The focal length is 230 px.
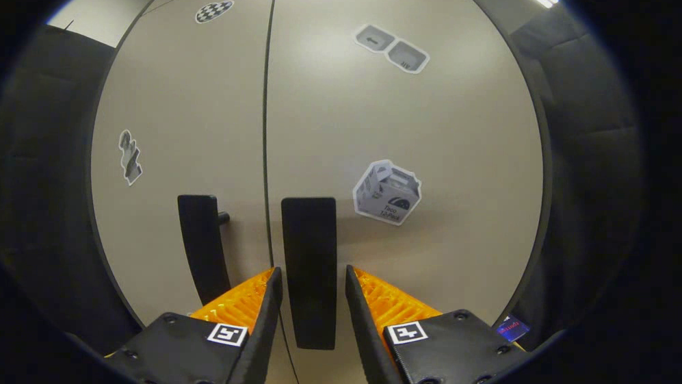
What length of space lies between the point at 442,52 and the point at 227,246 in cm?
27.2

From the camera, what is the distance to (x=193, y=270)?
11.3 cm

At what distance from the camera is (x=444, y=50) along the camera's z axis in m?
0.151

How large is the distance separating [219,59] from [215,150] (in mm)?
99

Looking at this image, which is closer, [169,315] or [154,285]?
[169,315]

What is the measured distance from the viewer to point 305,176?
5.97 inches

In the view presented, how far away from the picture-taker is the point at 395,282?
0.160 m

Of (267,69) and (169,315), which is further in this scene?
(267,69)

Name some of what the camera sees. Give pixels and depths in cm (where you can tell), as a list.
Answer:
- shoe cabinet [421,152]: 15.7 cm
- checkered sticker [213,10]

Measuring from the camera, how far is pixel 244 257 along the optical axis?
15.5 centimetres

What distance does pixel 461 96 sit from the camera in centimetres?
15.5

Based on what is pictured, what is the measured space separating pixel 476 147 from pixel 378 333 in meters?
0.168

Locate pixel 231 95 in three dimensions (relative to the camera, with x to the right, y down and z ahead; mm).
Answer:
(-87, -88, 146)

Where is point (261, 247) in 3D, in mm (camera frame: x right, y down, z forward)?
(-59, 49, 155)

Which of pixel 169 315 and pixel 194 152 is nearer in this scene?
pixel 169 315

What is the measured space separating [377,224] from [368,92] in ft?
0.367

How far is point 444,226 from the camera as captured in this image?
0.158m

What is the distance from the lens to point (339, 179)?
0.500ft
